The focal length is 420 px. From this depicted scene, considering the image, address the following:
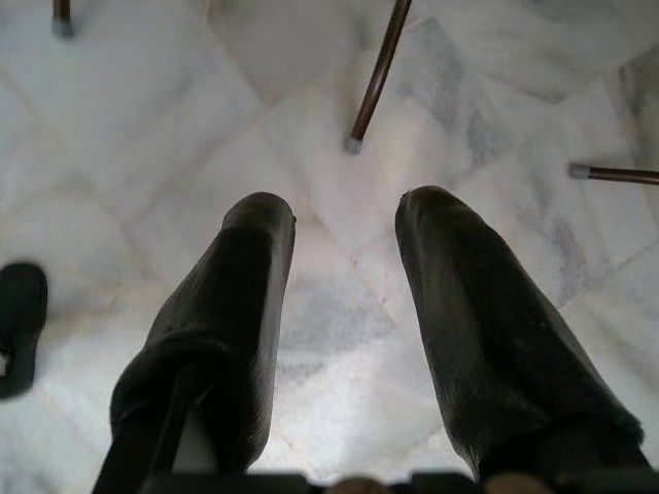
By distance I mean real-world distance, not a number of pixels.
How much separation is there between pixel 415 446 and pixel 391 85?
1.930ft

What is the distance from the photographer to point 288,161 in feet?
2.17

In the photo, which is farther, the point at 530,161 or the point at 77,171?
the point at 530,161

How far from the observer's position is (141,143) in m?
0.63

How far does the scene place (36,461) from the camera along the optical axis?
60.1 centimetres

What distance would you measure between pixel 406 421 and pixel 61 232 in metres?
0.60

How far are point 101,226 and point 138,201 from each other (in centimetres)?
6.5

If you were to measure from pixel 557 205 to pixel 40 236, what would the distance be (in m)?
0.84

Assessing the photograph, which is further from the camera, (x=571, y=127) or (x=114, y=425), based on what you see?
(x=571, y=127)

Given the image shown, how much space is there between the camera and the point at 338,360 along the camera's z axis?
65.9 centimetres

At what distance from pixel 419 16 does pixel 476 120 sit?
20.2 centimetres

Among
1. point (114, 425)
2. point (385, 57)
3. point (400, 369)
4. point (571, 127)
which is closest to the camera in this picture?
point (114, 425)

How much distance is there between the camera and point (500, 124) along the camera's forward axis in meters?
0.73

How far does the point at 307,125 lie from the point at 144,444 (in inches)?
25.32

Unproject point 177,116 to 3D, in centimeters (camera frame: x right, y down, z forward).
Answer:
(-22.6, -19.0, 64.3)

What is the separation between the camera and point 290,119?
0.66 meters

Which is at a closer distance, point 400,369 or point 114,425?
point 114,425

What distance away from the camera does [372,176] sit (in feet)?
2.23

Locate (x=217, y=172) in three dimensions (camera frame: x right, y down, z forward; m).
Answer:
(-0.166, -0.105, 0.647)

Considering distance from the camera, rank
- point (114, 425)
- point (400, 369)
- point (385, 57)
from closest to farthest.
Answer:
1. point (114, 425)
2. point (385, 57)
3. point (400, 369)

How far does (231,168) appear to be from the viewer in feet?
2.13

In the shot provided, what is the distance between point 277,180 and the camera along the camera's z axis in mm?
659

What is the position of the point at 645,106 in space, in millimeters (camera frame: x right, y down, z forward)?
(643, -269, 834)
